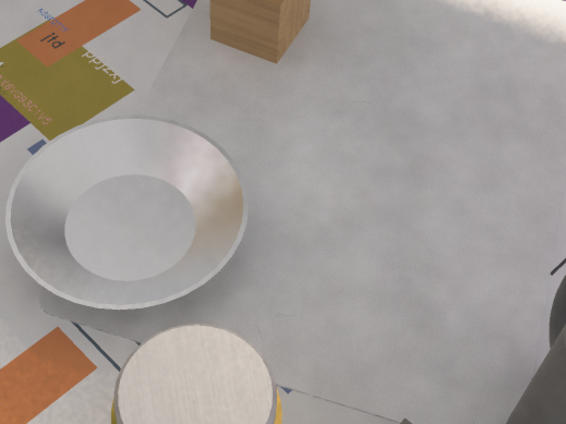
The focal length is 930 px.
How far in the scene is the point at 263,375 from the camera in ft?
1.285

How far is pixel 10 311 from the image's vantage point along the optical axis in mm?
528

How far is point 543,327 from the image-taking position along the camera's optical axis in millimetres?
541

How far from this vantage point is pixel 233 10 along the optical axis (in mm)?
635

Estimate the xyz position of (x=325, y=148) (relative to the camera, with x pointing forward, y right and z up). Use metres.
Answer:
(0.611, 0.027, 0.041)

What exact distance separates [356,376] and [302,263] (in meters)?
0.079

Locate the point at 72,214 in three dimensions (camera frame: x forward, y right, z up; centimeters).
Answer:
(56.5, -12.9, -0.1)

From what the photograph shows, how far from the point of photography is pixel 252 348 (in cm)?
39.9

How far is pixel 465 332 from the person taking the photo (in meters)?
0.534

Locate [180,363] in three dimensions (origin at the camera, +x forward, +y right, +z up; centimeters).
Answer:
(39.3, -4.4, -6.5)

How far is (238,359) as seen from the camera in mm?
396

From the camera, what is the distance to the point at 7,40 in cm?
65.9

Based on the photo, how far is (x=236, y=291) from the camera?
1.780 feet
